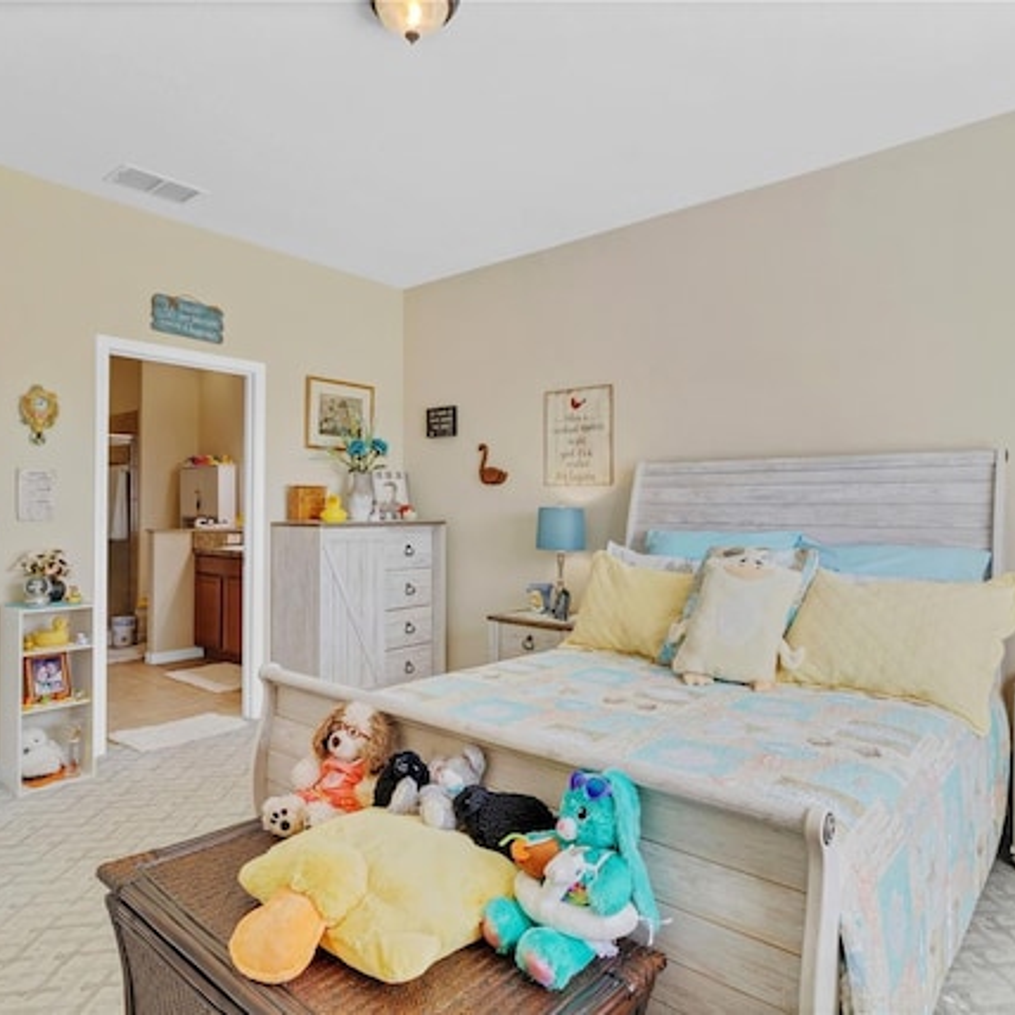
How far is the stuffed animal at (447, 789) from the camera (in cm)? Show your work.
Endpoints: (467, 745), (441, 829)
Actual size ≈ 20.2 cm
Apparent size = √((467 - 441)² + (829 - 745)²) = 88 px
Focal length ≈ 740 px
Depth = focal length · actual size / apparent size = 740 · 20.2 / 88 = 169.9 cm
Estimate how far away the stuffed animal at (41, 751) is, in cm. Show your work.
Endpoints: (34, 727), (34, 780)
Actual size ≈ 23.8 cm
Apparent size = 780 - 727 = 53 px
Depth = focal length · actual size / apparent size = 740 · 23.8 / 53 = 332.3 cm
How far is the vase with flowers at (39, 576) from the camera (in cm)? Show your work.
Endpoints: (46, 549), (46, 604)
Actual size ≈ 26.0 cm
Apparent size = 604 - 549 = 55 px
Depth = focal length · actual size / apparent size = 740 · 26.0 / 55 = 349.8 cm
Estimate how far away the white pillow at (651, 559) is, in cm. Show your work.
Endpoints: (604, 549), (694, 571)
Actual size ≈ 40.8 cm
Apparent size = √((694 - 604)² + (571 - 549)²) = 93 px
Depth = focal length · actual size / apparent size = 740 · 40.8 / 93 = 324.6 cm
